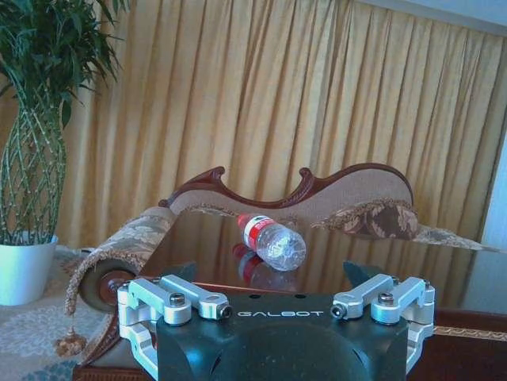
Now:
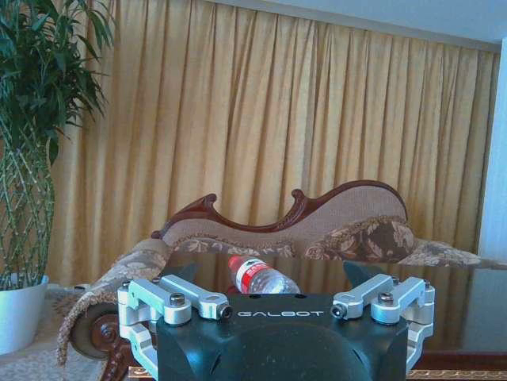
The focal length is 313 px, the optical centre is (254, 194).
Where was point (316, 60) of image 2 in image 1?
[334, 38]
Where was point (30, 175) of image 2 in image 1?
[43, 136]
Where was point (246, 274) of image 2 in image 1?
[254, 227]
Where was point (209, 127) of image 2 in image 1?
[221, 100]
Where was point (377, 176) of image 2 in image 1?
[386, 161]
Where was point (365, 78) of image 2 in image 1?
[383, 60]
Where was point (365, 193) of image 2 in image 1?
[373, 176]
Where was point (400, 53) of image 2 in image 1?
[421, 36]
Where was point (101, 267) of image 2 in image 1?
[108, 232]
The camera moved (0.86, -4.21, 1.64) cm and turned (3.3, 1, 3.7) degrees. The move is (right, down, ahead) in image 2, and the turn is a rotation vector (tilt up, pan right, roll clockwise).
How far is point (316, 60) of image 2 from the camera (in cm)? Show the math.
Same point in image 1: (334, 38)
Lens distortion: small
Corrected for the turn = (334, 38) rotated by (-3.3, -1, -3.7) degrees = (317, 56)
Disparity in y = 56 − 60 = -4 px, too small to triangulate
Estimated depth ≈ 256.5 cm
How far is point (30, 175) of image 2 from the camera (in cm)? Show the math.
Same point in image 1: (43, 136)
Lens distortion: small
Corrected for the turn = (43, 136) rotated by (-3.3, -1, -3.7) degrees = (34, 168)
Disparity in y = 168 − 175 = -7 px, too small to triangulate
Estimated depth ≈ 163.9 cm
